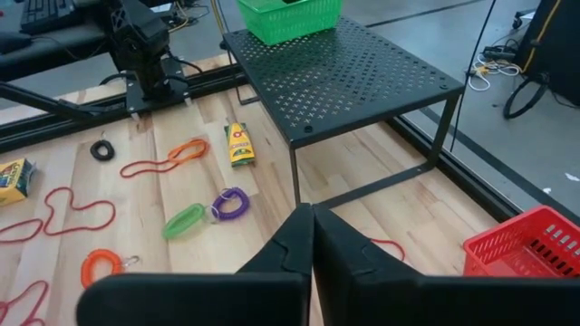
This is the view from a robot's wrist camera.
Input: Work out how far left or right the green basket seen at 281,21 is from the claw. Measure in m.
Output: Just about 0.021 metres left.
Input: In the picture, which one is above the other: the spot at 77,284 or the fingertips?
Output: In the picture, the fingertips are above the spot at 77,284.
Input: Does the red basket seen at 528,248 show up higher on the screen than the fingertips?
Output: No.
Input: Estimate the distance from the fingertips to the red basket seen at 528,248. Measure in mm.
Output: About 348 millimetres straight-line.
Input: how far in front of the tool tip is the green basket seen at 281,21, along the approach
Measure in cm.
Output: Approx. 37.8 centimetres.
